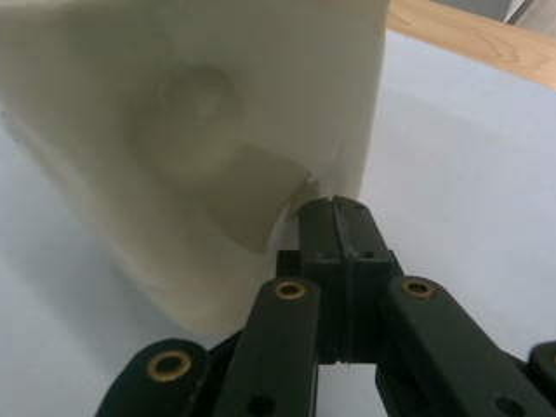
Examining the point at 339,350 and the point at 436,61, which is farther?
the point at 436,61

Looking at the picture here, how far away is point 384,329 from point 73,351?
0.340ft

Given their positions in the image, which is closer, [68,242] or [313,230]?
[313,230]

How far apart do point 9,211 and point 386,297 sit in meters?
0.16

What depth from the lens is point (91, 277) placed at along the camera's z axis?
0.464 ft

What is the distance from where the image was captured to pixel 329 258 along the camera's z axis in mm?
79

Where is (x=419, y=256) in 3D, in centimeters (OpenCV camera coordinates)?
(5.3, 1.8, 13.8)

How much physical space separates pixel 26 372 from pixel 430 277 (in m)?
0.14

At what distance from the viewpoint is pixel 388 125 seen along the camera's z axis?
0.601 feet

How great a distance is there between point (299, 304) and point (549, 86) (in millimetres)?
252

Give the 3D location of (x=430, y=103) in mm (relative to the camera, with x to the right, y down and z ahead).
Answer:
(79, -55, 192)

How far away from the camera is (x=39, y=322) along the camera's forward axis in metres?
0.13

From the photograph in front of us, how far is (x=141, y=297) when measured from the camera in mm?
122

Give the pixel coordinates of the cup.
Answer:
[191, 131]

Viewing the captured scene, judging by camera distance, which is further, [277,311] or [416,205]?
[416,205]

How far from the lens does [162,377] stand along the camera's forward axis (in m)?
0.05

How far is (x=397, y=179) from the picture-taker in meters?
0.16

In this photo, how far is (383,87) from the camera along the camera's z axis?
20.2 cm
